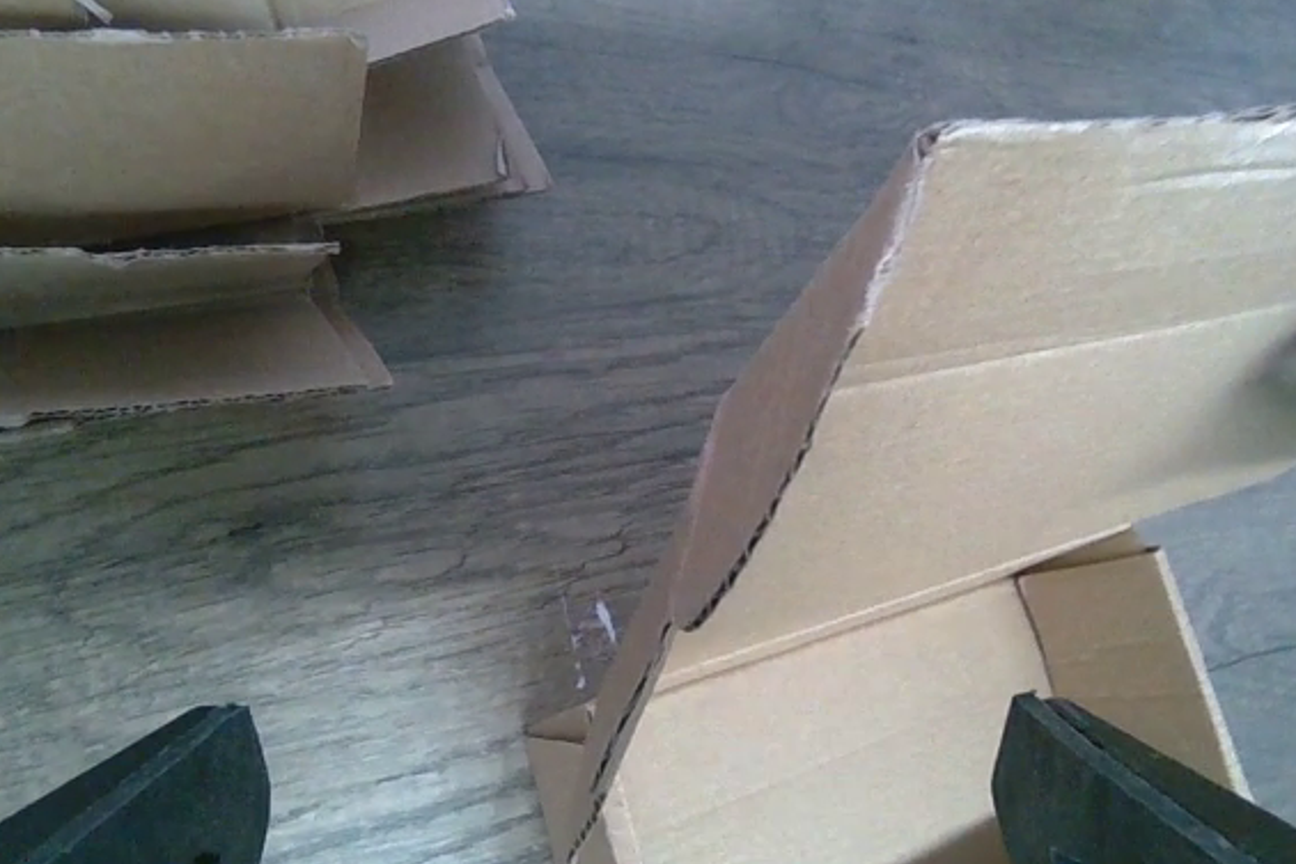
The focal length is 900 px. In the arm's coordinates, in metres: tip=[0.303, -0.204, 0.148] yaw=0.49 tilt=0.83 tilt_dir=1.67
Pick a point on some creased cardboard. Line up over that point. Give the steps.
Creased cardboard: at (44, 129)
Going straight down, the gripper lands at: (410, 739)
Error right in the image ≈ -0.082 m
Error up in the image ≈ 0.101 m
Image right, in the arm's axes = (cos(yaw), sin(yaw)) = (cos(0.49), sin(0.49)) = (0.882, 0.471)
Image up, in the arm's axes = (-sin(yaw), cos(yaw)) = (-0.471, 0.882)
Move = error right × image right + error up × image up = -0.082 × (0.882, 0.471) + 0.101 × (-0.471, 0.882) = (-0.120, 0.050) m
New position = tip + move = (0.303, -0.204) + (-0.120, 0.050) = (0.183, -0.154) m
Distance to move = √((-0.120)² + 0.050²) = 0.130 m
Already lined up (within 0.02 m)? 0.130 ≥ 0.02, so no
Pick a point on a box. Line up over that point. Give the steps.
Box: at (1017, 370)
Going straight down, the gripper lands at: (410, 739)
Error right in the image ≈ 0.062 m
Error up in the image ≈ 0.053 m
Image right, in the arm's axes = (cos(yaw), sin(yaw)) = (cos(0.49), sin(0.49)) = (0.882, 0.471)
Image up, in the arm's axes = (-sin(yaw), cos(yaw)) = (-0.471, 0.882)
Move = error right × image right + error up × image up = 0.062 × (0.882, 0.471) + 0.053 × (-0.471, 0.882) = (0.030, 0.076) m
New position = tip + move = (0.303, -0.204) + (0.030, 0.076) = (0.333, -0.128) m
Distance to move = √(0.030² + 0.076²) = 0.082 m
Already lined up (within 0.02 m)? 0.082 ≥ 0.02, so no
